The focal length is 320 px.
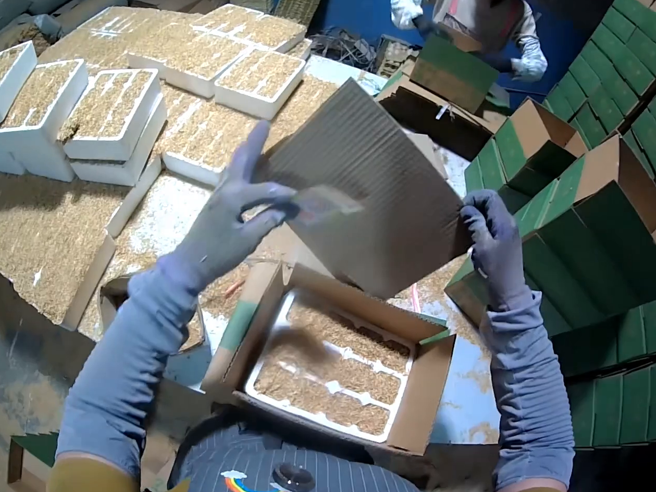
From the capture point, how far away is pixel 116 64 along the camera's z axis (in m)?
0.803

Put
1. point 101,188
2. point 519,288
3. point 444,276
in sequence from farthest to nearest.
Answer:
point 444,276 > point 101,188 > point 519,288

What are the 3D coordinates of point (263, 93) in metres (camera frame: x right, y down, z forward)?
(-0.169, -0.398, 0.759)

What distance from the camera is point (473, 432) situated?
24.94 inches

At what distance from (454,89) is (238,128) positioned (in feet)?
2.246

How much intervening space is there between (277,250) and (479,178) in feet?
2.135

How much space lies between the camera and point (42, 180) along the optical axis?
1.844 feet

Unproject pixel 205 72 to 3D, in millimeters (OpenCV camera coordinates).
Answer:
(-346, -480, 753)

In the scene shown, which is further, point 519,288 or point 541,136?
point 541,136

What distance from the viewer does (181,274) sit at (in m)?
0.273

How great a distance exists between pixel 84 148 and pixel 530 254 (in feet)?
3.066

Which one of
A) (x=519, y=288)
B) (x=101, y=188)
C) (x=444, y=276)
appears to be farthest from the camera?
(x=444, y=276)

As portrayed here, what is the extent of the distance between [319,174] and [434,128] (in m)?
0.737

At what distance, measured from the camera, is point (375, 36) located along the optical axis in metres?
2.434

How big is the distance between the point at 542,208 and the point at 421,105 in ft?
1.777

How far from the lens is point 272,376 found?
1.394ft

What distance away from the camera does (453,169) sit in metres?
0.998

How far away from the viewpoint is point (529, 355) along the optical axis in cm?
29.0

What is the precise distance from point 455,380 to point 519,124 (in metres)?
0.698

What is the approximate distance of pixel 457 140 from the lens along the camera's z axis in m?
0.923

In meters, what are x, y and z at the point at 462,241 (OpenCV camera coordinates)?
(0.162, -0.003, 0.363)
